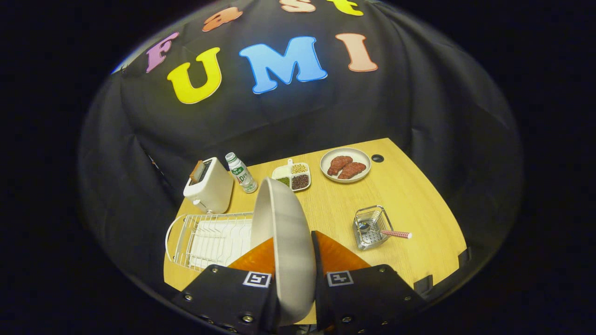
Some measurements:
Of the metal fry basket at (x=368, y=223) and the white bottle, the white bottle is taller.
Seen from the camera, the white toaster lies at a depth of 18 inches.
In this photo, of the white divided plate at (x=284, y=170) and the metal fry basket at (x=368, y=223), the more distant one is the white divided plate.
